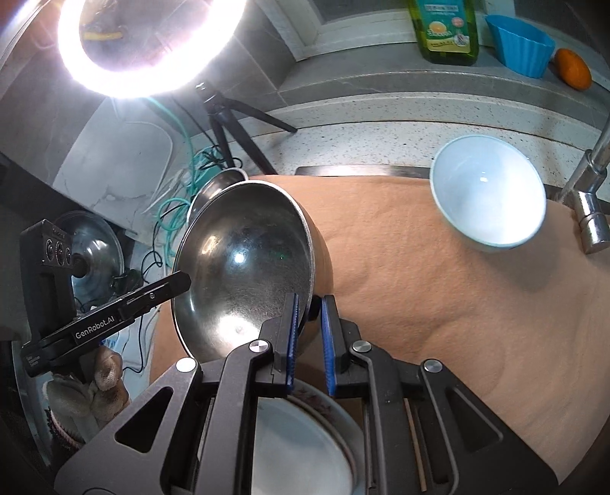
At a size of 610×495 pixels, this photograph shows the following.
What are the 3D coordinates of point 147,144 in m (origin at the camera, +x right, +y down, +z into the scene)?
(-0.404, -0.250, 0.461)

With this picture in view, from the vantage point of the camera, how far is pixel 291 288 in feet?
0.535

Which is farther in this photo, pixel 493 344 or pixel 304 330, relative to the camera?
pixel 493 344

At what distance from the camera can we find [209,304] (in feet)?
0.636

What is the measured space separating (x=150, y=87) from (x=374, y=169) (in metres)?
0.321

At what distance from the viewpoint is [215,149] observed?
1.139ft

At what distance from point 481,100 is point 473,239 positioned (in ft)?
0.771

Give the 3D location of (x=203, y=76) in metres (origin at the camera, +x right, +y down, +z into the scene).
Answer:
(-0.135, -0.219, 0.230)

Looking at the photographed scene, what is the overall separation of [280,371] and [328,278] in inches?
2.89

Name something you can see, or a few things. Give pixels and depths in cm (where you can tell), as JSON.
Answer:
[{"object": "white bowl", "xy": [488, 194], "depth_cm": 16.3}, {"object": "tap", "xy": [587, 205]}]

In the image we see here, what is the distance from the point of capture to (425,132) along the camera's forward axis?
28.1cm

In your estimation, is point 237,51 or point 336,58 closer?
point 237,51

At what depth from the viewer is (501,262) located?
159 mm

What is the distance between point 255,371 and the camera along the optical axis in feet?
0.232

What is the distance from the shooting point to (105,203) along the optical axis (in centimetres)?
39.5

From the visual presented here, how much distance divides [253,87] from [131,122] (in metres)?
0.343

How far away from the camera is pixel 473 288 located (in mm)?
167
